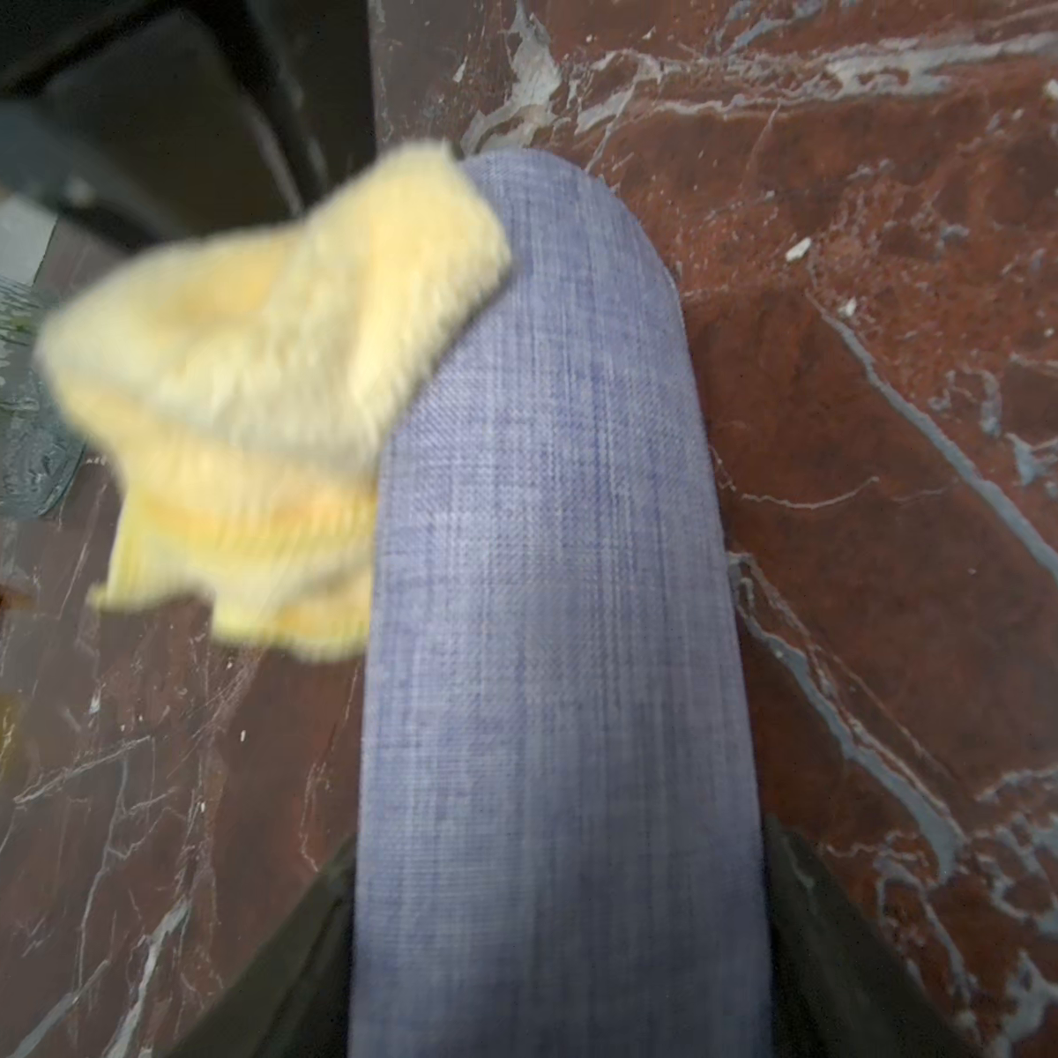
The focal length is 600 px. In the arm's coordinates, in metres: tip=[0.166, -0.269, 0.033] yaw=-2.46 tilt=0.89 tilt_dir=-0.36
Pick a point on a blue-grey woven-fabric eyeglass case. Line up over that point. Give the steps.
Blue-grey woven-fabric eyeglass case: at (548, 596)
Where the gripper would land: (579, 862)
Error right in the image ≈ 0.010 m, after correcting for the viewing angle (in raw pixels, the point is left of the landing spot)
Error up in the image ≈ 0.037 m
Image right, in the arm's axes = (cos(yaw), sin(yaw)) = (cos(-2.46), sin(-2.46)) = (-0.777, -0.630)
Image up, in the arm's axes = (-sin(yaw), cos(yaw)) = (0.630, -0.777)
Move = error right * image right + error up * image up = 0.010 * (-0.777, -0.630) + 0.037 * (0.630, -0.777) = (0.016, -0.035) m
Target = tip + move = (0.166, -0.269) + (0.016, -0.035) = (0.182, -0.304) m
Length of the move = sqrt(0.016^2 + (-0.035)^2) = 0.038 m
Lined up to begin with (within 0.02 m)? 0.038 >= 0.02, so no
